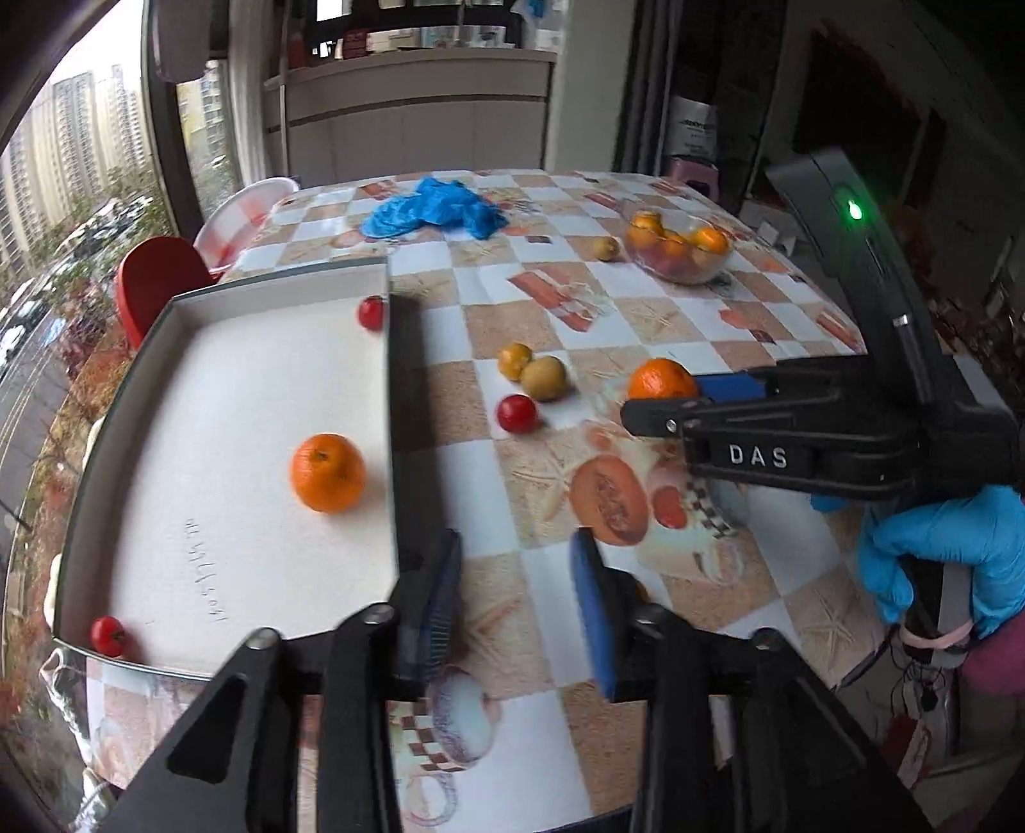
Query: Suppose the image is mirrored so that its left and right trade places. Is the tray at (193, 542) then on the right or left side?
Result: right
Query: Which direction should the yellow fruit at (542, 380) be nudged, left or right, to bring it sideways toward the small red fruit at (371, 307) in the picture?
Result: left
Query: Would the tray at (193, 542) mostly fit inside a crop of the image's right half?
Result: no
Query: If things can only be pushed rightward in the camera's view, which of the yellow fruit at (542, 380) or the small red fruit at (371, 307) should be pushed to widen the gap between them?
Result: the yellow fruit
